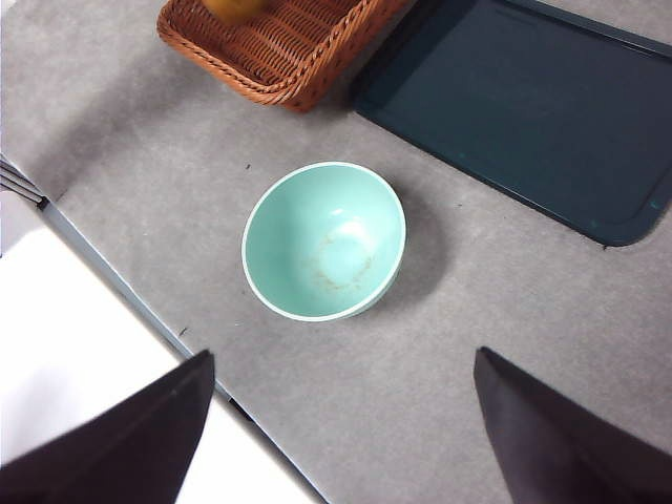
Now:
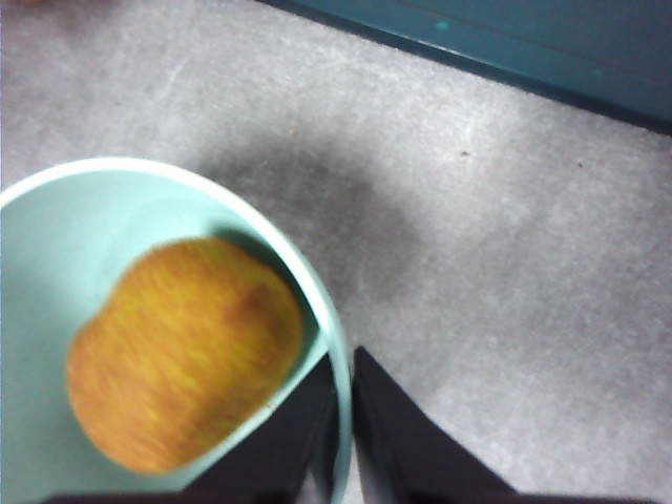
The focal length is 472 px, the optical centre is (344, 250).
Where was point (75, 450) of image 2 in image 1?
[276, 275]
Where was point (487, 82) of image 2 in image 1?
[476, 181]
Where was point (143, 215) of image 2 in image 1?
[332, 193]
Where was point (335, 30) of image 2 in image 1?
[420, 149]
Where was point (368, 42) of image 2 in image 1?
[432, 157]
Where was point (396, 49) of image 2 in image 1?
[442, 161]
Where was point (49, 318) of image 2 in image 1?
[284, 223]
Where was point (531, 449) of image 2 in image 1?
[459, 325]
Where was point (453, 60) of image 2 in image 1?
[463, 169]
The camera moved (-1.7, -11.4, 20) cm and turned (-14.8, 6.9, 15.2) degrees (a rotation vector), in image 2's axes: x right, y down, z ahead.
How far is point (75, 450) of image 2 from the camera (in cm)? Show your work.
Same point in image 1: (276, 275)
Lens distortion: small
Corrected for the turn = (276, 275) rotated by (14.8, -6.9, -15.2) degrees = (208, 178)
Disparity in y = 178 - 450 = -272 px
Pixels from centre = 178 - 250 = -72 px
Depth = (focal length * move down - pixels from centre * move ahead) / disparity = (472 * (-11.4) - (-72) * 20) / (-272) = (-5380.8 - (-1440)) / (-272) = -3940.8 / (-272) = 14.5 cm
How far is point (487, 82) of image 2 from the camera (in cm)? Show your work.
Same point in image 1: (476, 181)
Lens distortion: small
Corrected for the turn = (476, 181) rotated by (14.8, -6.9, -15.2) degrees = (385, 26)
Disparity in x = 385 - 487 = -102 px
Pixels from centre = 385 - 344 = 41 px
Depth = (focal length * move right - pixels from centre * move ahead) / disparity = (472 * (-1.7) - 41 * 20) / (-102) = (-802.4 - 820) / (-102) = -1622.4 / (-102) = 15.9 cm
